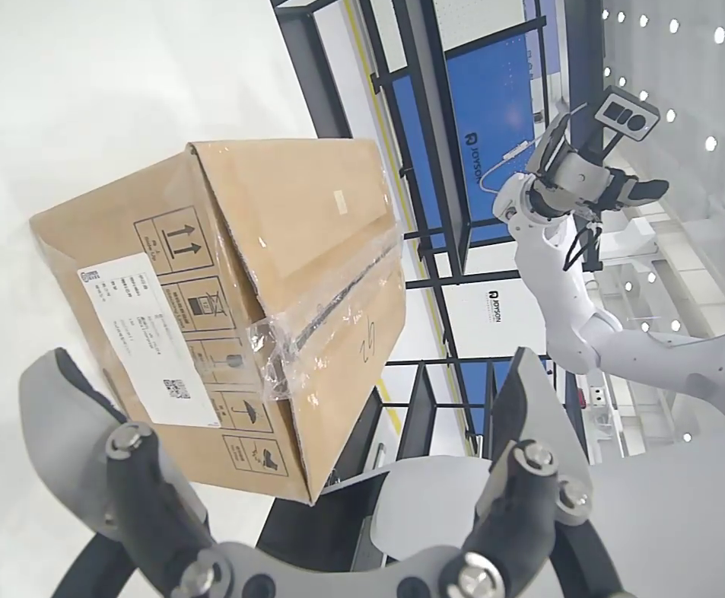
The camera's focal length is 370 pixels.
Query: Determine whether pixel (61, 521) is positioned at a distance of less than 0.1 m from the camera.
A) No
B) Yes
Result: A
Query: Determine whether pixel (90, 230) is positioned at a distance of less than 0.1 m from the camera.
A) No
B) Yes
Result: A
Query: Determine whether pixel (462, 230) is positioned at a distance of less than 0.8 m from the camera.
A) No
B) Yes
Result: A
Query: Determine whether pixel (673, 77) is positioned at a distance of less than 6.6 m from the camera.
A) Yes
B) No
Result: A
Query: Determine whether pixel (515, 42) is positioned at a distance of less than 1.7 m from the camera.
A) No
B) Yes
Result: A
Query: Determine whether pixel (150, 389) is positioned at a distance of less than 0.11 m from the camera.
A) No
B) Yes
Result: A
